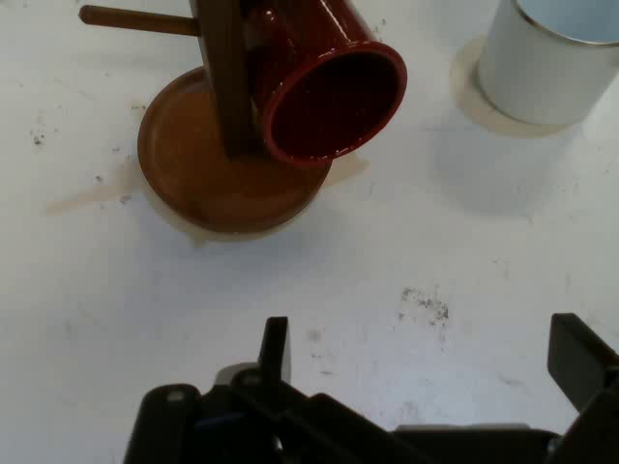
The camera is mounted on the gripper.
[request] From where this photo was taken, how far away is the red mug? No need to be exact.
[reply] 43 centimetres.
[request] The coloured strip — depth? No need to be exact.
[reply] There isn't a coloured strip in this view.
